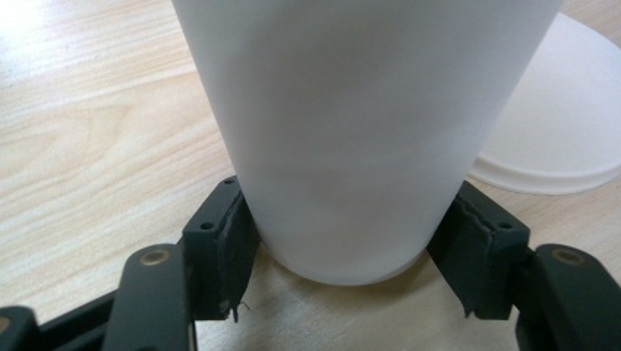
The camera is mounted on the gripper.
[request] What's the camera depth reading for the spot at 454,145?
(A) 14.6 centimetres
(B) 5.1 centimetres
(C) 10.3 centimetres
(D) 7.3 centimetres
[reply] B
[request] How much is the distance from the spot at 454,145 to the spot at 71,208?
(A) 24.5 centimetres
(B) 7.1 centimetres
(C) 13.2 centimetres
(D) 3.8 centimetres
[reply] C
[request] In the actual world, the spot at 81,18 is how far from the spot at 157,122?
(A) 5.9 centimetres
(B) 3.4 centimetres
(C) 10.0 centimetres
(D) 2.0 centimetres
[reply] C
